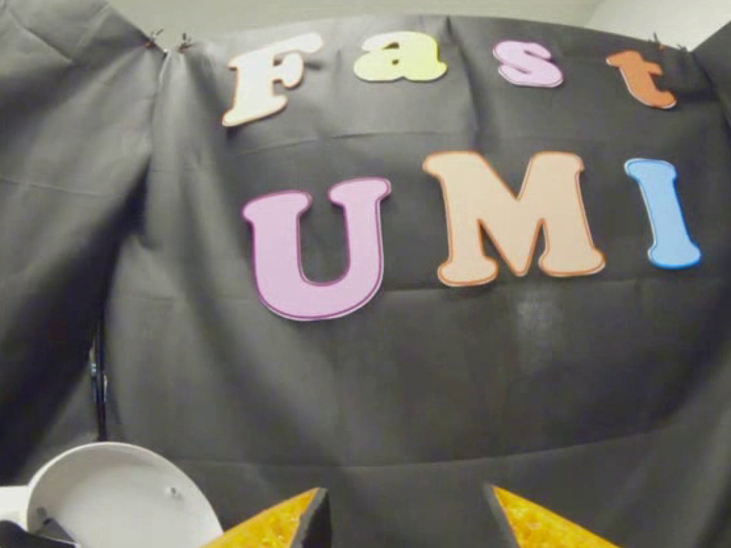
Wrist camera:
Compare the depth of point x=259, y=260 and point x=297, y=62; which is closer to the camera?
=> Point x=259, y=260 is nearer the lens.
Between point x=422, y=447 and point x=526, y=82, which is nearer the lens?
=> It looks like point x=422, y=447 is nearer.
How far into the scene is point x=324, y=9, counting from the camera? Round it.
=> 1.11 m.
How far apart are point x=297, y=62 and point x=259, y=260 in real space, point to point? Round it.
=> About 0.62 m, straight-line.
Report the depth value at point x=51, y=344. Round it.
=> The depth is 0.66 m.
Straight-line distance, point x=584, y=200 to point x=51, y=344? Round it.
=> My estimate is 1.08 m.
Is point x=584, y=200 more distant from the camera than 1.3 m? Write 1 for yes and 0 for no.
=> 0
